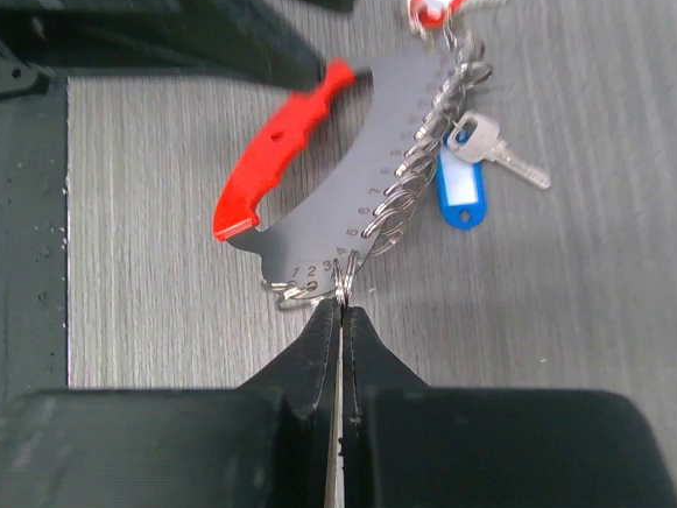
From where the camera stands, is pixel (70, 267) or pixel (462, 163) closer? Tell me briefly. Pixel (462, 163) is nearer the lens.
From where the camera stands, is pixel (362, 183) or pixel (99, 71) closer? Tell me briefly. Pixel (99, 71) is nearer the lens.
From where the camera stands, is pixel (608, 352) or pixel (343, 25) closer? Tell me briefly. Pixel (608, 352) is nearer the lens.
How far is pixel (99, 71) located from pixel (608, 352)? Tell me briefly. About 22.1 cm, straight-line.
Would you say pixel (183, 195) lies more than 47 cm from where the camera is? no
